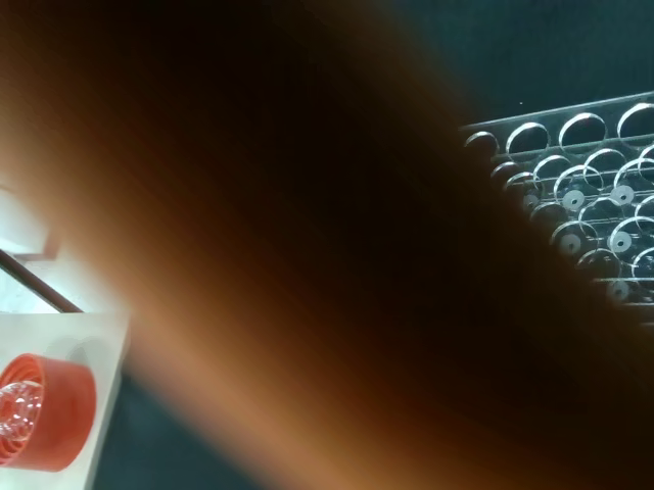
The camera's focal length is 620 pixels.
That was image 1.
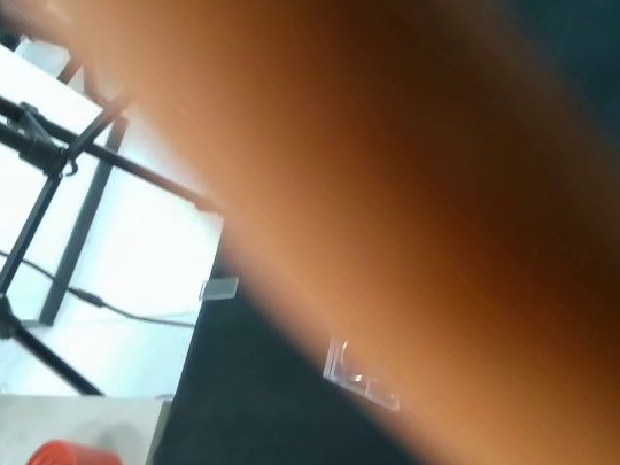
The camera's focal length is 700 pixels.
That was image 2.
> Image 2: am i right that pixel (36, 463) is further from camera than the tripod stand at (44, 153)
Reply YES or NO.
NO
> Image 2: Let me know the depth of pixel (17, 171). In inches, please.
89.7 inches
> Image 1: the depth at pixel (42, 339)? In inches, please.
24.6 inches
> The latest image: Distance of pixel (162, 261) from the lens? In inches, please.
79.7 inches
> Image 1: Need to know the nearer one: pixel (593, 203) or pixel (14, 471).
pixel (593, 203)
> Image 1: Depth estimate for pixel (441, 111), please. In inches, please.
16.2 inches
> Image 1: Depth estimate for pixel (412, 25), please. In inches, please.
18.0 inches
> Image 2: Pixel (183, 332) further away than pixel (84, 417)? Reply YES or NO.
YES
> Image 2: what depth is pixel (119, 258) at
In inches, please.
86.0 inches
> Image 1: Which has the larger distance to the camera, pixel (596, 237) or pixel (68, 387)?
pixel (68, 387)
